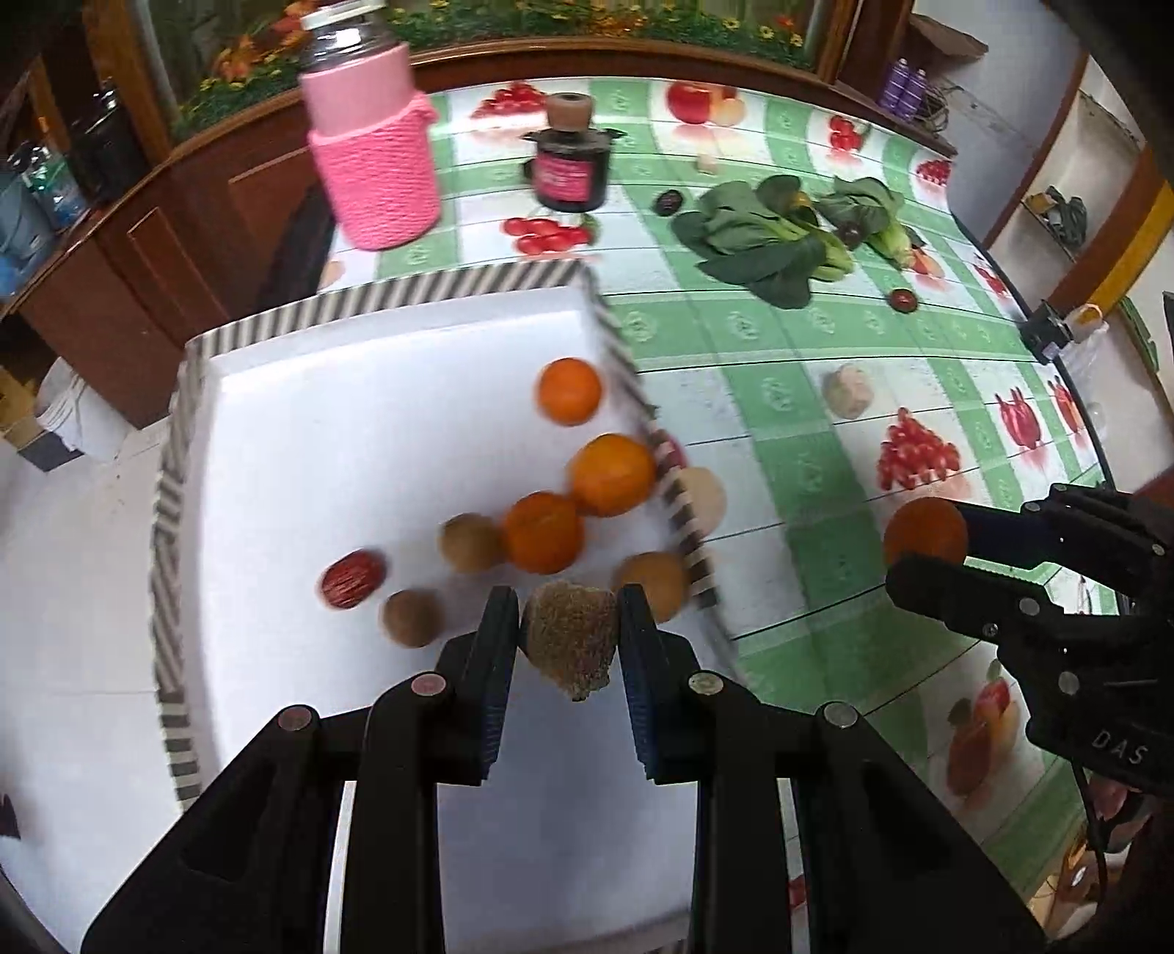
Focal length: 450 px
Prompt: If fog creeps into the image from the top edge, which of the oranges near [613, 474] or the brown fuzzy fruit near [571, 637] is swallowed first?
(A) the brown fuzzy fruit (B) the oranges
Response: B

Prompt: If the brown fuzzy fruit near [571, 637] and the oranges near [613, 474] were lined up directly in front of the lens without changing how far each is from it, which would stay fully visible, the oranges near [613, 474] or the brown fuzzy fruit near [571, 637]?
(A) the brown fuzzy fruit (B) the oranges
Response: A

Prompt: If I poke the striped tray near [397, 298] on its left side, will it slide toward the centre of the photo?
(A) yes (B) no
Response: A

